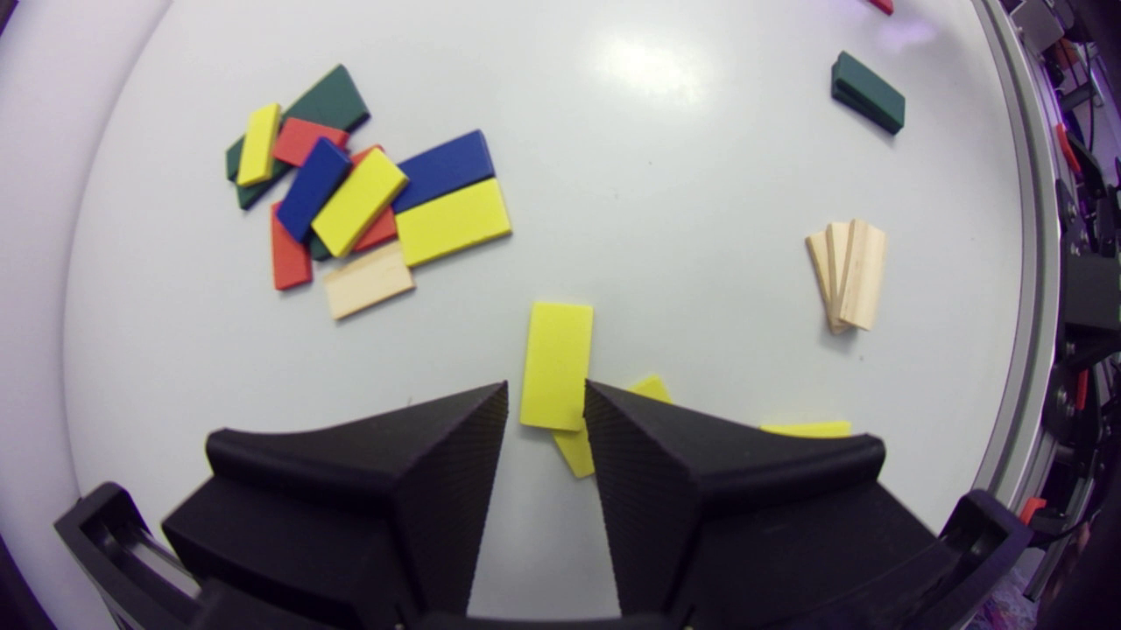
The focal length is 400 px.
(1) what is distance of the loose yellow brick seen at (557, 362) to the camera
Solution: ~0.132 metres
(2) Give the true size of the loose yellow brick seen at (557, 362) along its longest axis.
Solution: ~0.042 metres
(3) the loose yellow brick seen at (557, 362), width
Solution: ~0.021 metres
